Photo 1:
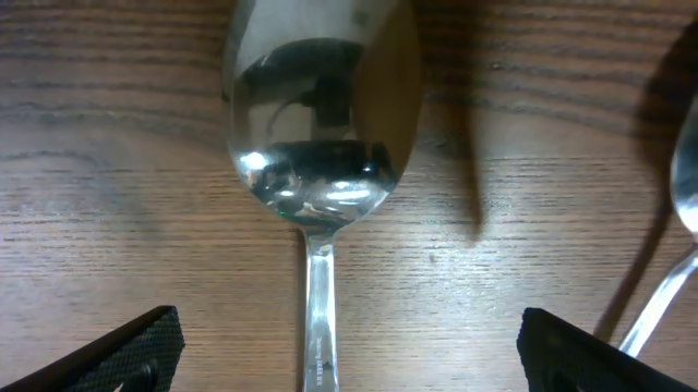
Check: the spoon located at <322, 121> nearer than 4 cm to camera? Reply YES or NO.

NO

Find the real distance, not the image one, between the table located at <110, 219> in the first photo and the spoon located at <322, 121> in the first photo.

Looks like 7.6 cm.

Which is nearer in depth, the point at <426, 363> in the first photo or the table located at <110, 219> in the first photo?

It's the table located at <110, 219> in the first photo.

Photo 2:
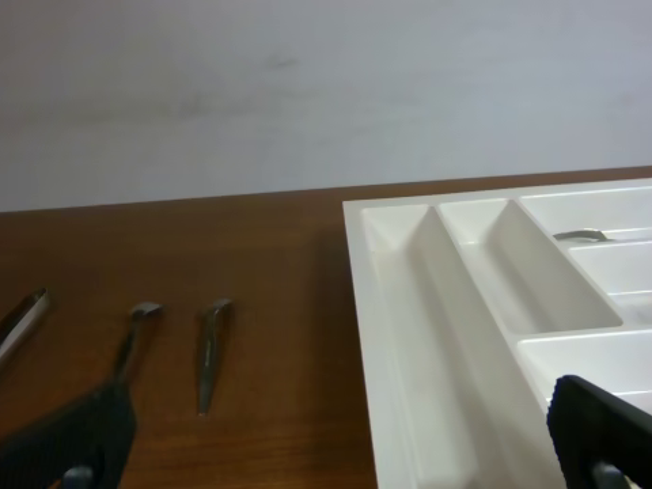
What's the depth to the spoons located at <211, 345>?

The depth is 35.7 cm.

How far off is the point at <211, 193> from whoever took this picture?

Somewhere near 61.9 cm.

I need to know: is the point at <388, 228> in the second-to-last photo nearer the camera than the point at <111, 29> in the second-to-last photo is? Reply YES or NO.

NO

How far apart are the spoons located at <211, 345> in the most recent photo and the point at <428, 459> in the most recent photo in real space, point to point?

Estimated: 18.7 cm.

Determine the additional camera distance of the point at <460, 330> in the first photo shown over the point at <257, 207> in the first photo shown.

Roughly 2.7 cm farther from the camera.

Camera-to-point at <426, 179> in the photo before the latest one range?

9.9 cm from the camera.

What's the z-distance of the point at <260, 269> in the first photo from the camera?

I'd estimate 11.5 cm.

